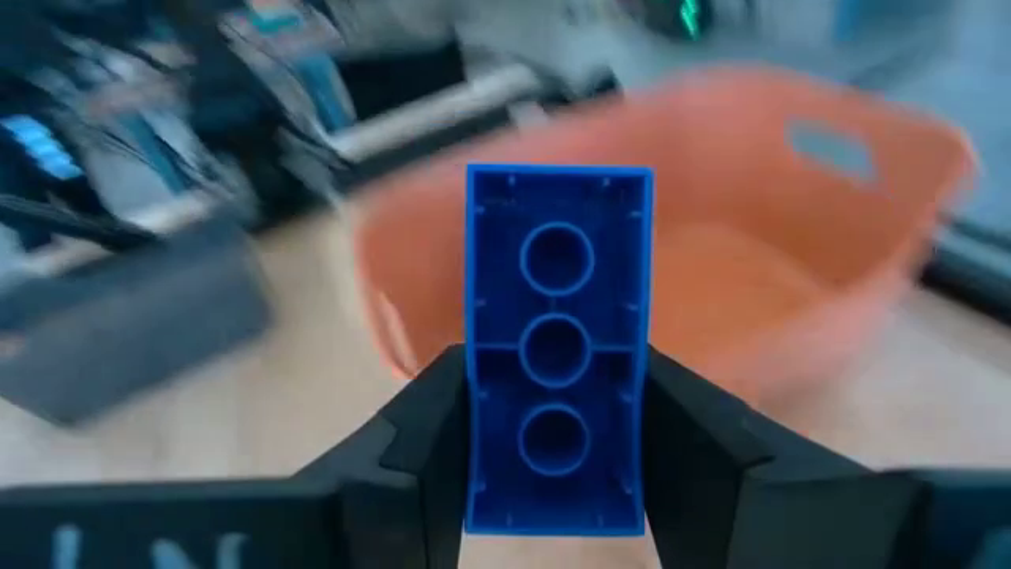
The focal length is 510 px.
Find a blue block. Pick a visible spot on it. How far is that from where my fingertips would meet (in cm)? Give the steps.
Where the fingertips would meet: pixel (553, 368), depth ≈ 10.9 cm
Blue block: pixel (559, 218), depth ≈ 9.2 cm
Forward = object depth - fingertip depth = 9.2 - 10.9 = -1.7 cm
Right of the fingertips ≈ 0.0 cm
Down from the fingertips ≈ -3.0 cm
Straight-line distance = √(forward² + right² + down²) = √((-1.7)² + 0.0² + (-3.0)²) = 3.4 cm
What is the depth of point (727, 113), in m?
0.336
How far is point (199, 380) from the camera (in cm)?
40.4
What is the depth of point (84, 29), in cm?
30.3
